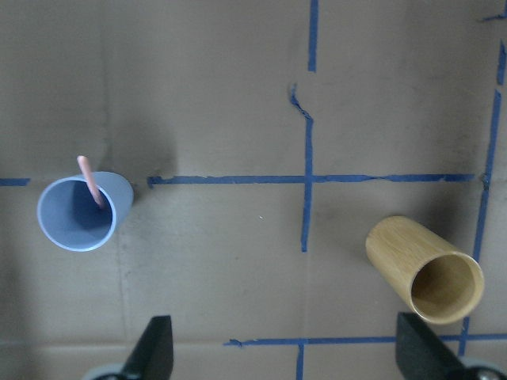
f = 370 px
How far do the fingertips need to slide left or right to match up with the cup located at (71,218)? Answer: left 22.1 cm
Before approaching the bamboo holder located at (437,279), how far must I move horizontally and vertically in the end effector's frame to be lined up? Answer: right 20.9 cm / down 7.7 cm
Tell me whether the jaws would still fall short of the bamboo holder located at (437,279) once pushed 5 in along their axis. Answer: yes
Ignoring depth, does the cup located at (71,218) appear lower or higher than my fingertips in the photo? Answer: higher
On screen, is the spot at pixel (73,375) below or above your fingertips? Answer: below
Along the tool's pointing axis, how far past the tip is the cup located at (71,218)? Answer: 25.7 cm
